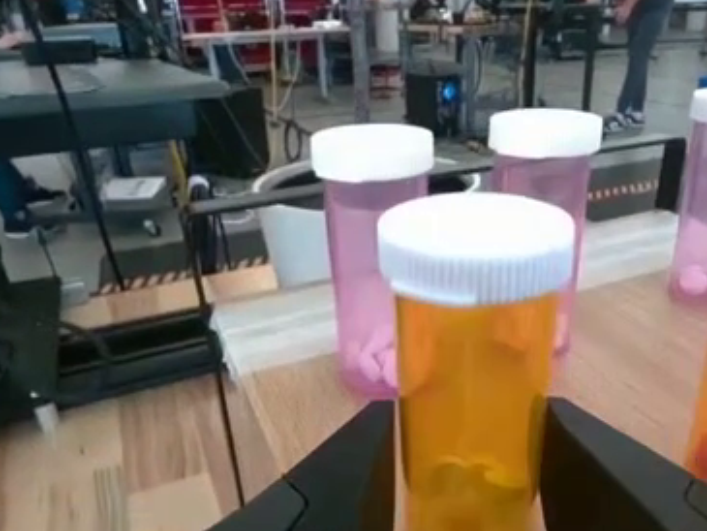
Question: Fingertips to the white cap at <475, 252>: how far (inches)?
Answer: 1.5

